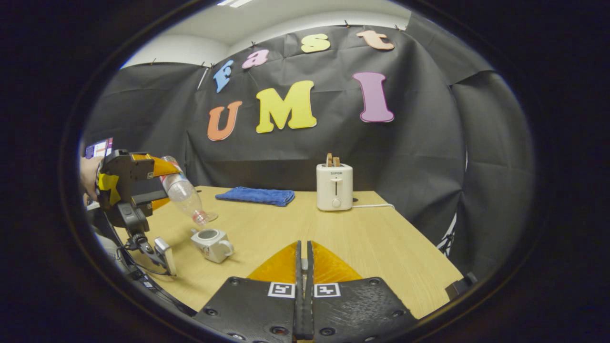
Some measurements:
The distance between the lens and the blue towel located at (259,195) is 633mm.
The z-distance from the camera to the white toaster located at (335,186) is 477mm.
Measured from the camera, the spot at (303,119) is 706mm away.
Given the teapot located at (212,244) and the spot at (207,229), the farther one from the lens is the spot at (207,229).
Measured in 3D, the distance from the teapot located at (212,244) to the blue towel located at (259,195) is 442mm.
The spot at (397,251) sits 225mm from the camera.
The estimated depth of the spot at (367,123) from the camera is 585mm.
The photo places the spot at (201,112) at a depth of 910mm.
